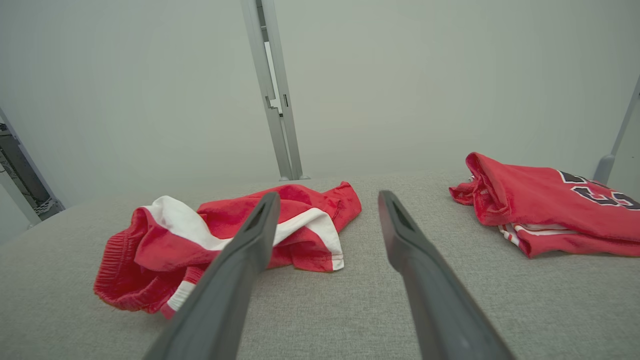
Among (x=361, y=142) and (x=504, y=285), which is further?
(x=361, y=142)

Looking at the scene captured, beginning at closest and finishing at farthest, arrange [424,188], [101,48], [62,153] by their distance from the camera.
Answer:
[424,188] < [101,48] < [62,153]

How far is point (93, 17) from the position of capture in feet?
2.177

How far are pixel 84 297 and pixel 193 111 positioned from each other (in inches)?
23.79

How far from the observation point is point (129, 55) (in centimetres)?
70.3

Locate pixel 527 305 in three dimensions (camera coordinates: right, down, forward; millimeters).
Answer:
(186, 112, 211)

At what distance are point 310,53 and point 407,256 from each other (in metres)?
0.684

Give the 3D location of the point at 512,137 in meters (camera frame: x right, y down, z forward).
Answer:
(0.561, -0.119, 0.699)

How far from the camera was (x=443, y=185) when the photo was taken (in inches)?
16.07

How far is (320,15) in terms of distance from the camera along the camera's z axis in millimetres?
618

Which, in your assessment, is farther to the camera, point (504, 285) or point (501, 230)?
point (501, 230)

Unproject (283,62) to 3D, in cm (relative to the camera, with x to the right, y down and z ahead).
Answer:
(-9.5, -31.8, 67.7)

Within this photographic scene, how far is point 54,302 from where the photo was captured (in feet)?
0.913

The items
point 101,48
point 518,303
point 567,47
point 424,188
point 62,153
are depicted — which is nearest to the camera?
point 518,303

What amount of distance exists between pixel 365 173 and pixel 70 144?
1.044 metres

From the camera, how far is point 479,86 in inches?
25.56

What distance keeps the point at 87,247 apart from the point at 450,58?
851 millimetres

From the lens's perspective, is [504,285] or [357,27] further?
[357,27]

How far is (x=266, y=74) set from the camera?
0.697 metres

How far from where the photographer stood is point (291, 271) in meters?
0.275

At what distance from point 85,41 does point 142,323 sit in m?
0.875

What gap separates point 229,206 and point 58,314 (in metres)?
0.232

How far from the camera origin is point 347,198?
34.1 cm
